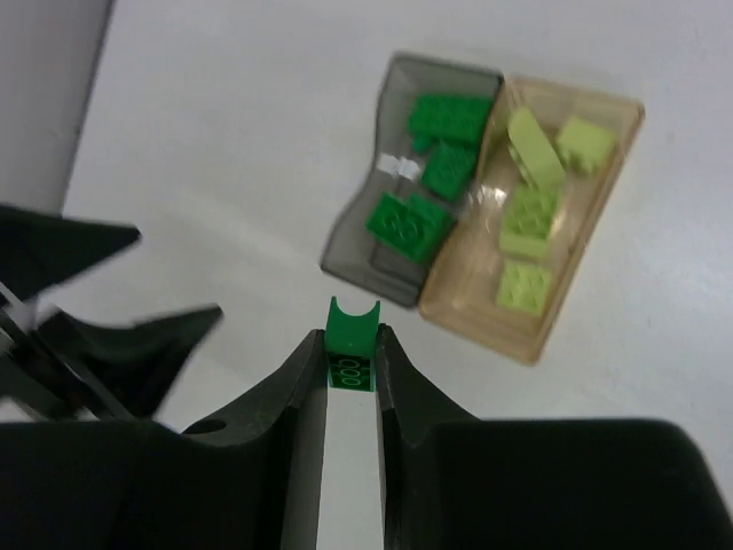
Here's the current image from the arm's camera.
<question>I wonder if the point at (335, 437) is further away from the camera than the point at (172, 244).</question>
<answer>no</answer>
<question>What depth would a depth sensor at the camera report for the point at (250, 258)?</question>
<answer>17.1 in</answer>
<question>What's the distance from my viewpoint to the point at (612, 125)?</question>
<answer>10.6 in</answer>
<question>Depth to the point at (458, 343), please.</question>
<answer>13.8 in</answer>
